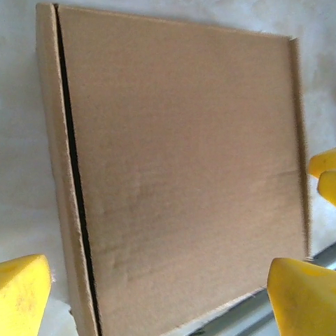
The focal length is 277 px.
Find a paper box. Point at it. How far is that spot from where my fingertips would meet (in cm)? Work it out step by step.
Where the fingertips would meet: pixel (159, 270), depth ≈ 9.4 cm
Paper box: pixel (176, 175), depth ≈ 13.1 cm
Ahead = object depth − fingertip depth = 13.1 − 9.4 = 3.7 cm
Right of the fingertips ≈ 0.8 cm
Down from the fingertips ≈ -3.2 cm
Straight-line distance = √(ahead² + right² + down²) = √(3.7² + 0.8² + (-3.2)²) = 5.0 cm
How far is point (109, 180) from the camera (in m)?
0.12
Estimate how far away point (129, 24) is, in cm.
12.0
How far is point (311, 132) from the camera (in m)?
0.27
